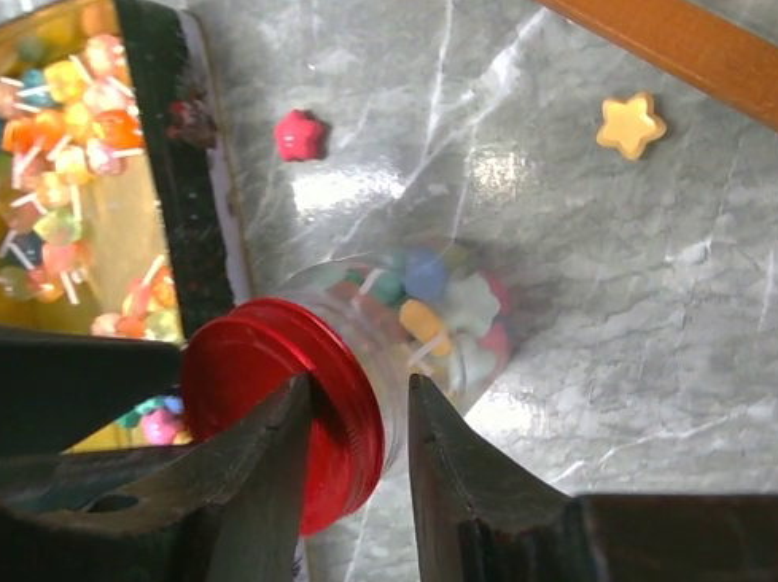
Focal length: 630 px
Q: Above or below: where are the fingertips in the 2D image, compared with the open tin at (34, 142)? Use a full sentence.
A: In the 2D image, the fingertips are below the open tin at (34, 142).
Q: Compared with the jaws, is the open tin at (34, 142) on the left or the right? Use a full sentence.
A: To bring the tool in line with the open tin at (34, 142), nudge it left.
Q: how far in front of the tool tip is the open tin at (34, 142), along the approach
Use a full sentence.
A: Depth-wise, along the approach, the open tin at (34, 142) lies in front of the fingers by 8.7 in.
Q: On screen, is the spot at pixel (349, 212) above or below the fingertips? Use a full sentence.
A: The spot at pixel (349, 212) appears above the fingertips in the image.
